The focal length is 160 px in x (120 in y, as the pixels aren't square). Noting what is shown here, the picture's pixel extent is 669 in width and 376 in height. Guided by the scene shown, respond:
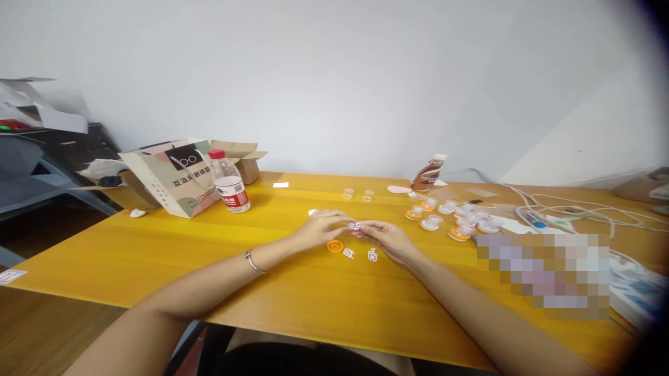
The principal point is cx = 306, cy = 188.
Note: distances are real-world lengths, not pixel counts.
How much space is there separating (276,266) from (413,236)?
1.047ft

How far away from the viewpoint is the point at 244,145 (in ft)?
2.088

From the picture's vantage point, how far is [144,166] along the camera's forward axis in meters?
0.326

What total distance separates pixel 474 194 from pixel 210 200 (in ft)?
2.810

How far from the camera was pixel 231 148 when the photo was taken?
64.5 centimetres

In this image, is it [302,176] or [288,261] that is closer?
[288,261]

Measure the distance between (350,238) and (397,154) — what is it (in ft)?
3.736

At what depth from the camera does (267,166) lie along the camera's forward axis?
4.981ft

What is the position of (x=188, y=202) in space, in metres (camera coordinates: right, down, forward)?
(-0.309, 0.049, 0.430)

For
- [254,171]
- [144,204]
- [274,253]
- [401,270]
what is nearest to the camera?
[274,253]

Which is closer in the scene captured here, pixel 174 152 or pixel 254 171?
pixel 174 152

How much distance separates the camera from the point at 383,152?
1.232m

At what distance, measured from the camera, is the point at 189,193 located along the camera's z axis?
1.385 feet

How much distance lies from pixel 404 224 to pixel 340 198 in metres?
0.199

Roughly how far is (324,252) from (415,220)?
0.906 feet

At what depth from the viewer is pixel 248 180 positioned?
60.2 cm

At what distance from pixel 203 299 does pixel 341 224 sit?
0.257m

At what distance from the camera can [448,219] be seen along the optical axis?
44.6 centimetres

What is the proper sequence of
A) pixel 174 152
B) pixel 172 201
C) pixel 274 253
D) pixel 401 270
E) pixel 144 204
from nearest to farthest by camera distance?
pixel 274 253 < pixel 401 270 < pixel 174 152 < pixel 172 201 < pixel 144 204

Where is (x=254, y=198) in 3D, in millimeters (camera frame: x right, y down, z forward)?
(-172, 43, 538)

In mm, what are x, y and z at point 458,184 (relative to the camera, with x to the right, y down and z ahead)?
(568, -20, 620)

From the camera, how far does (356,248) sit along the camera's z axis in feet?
1.147

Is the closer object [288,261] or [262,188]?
[288,261]
